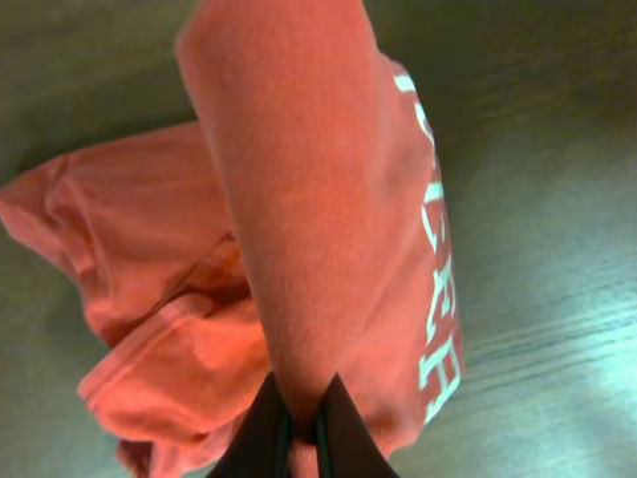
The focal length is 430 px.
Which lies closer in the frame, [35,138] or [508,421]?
[35,138]

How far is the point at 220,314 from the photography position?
25.4 cm

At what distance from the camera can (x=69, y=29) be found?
0.842 feet

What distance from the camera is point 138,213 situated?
25.5cm

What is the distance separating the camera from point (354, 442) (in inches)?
2.46

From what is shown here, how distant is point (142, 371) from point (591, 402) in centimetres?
30.0

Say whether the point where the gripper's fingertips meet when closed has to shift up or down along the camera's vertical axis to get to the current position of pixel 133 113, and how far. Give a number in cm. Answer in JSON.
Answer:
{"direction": "up", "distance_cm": 11.2}

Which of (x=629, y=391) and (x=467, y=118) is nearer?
(x=467, y=118)

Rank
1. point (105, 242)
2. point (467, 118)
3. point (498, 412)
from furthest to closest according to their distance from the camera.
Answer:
point (498, 412) > point (467, 118) > point (105, 242)

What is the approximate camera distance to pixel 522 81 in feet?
0.90

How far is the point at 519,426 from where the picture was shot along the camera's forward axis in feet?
0.99

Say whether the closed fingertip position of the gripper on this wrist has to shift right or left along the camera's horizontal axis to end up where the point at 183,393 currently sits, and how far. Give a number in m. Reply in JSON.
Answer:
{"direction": "left", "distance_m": 0.077}

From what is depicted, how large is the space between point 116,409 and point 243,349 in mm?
86

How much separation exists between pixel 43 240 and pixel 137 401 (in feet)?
0.37

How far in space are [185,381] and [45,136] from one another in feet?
0.57

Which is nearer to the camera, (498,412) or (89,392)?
(89,392)

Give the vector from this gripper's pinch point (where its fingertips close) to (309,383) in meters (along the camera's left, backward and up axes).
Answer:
(-0.002, 0.012, 0.006)

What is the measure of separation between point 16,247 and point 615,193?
390 mm

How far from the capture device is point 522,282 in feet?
0.95

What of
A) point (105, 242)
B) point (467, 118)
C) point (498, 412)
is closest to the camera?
point (105, 242)

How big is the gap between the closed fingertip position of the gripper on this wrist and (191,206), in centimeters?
18.7

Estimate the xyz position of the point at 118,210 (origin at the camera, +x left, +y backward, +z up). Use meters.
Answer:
(0.119, -0.253, 0.017)

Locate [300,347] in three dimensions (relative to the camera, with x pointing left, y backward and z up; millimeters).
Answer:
(4, -85, -21)

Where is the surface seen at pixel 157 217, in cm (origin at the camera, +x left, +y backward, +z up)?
(9.7, -25.6, 1.3)

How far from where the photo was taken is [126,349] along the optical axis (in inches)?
9.87

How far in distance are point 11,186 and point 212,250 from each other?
12.9 centimetres

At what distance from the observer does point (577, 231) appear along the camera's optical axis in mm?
287
